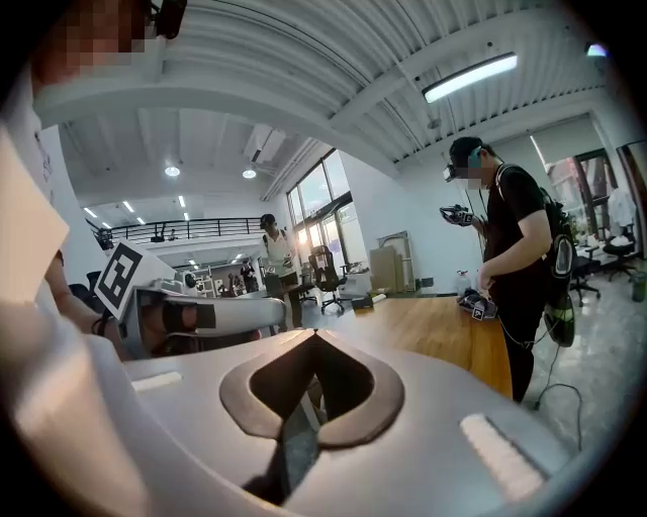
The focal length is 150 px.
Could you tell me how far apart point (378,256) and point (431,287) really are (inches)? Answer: 49.6 inches.
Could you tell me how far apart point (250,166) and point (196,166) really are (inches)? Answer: 79.6 inches.
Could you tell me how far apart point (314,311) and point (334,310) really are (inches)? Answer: 17.9 inches.
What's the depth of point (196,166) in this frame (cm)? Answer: 412.2 centimetres.
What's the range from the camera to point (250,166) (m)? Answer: 5.088 metres.
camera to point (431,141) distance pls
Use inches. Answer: 83.7 inches.
